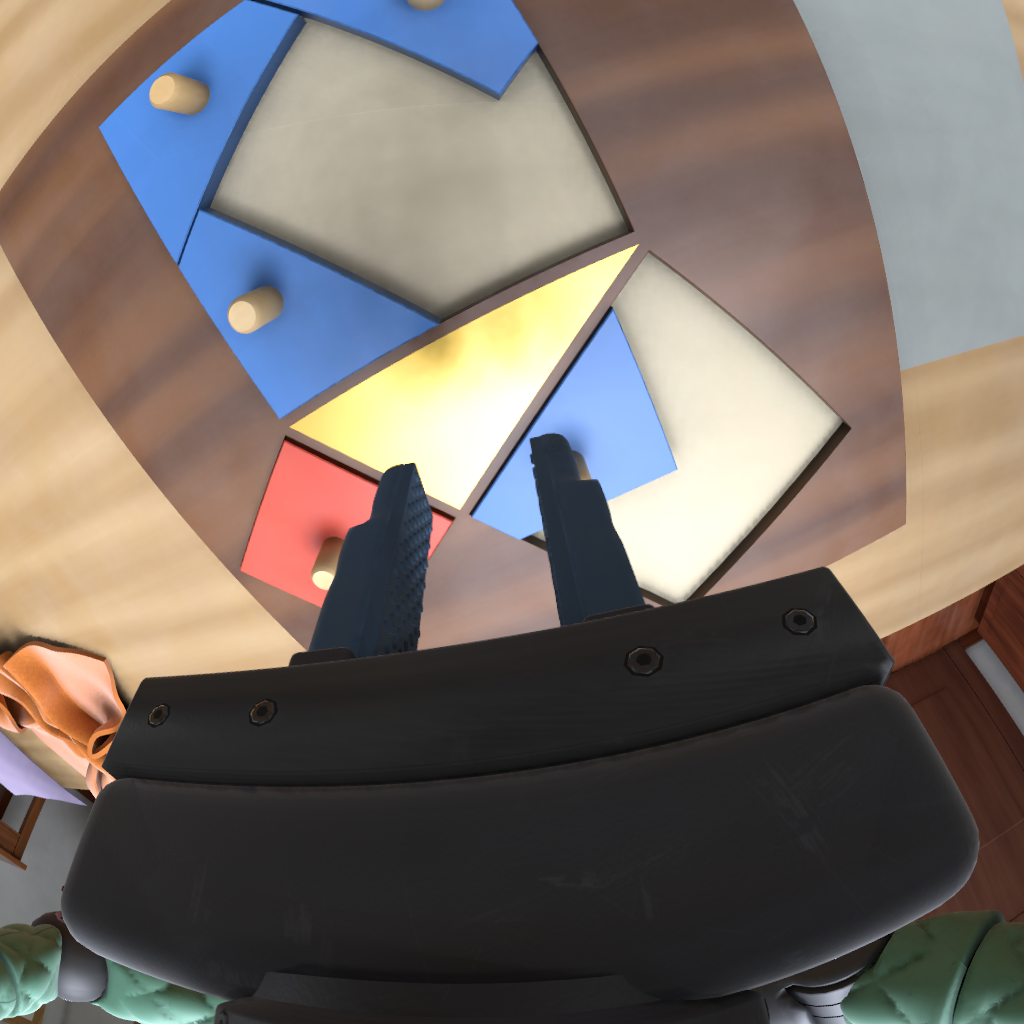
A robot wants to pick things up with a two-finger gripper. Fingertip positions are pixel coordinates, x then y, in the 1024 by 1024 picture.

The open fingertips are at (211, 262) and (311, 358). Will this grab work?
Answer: Yes

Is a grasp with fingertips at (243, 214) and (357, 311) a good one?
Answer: No

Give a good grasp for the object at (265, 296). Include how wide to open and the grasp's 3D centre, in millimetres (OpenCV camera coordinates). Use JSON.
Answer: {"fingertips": [[245, 261], [284, 347]], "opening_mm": 35, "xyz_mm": [-87, -73, 160]}

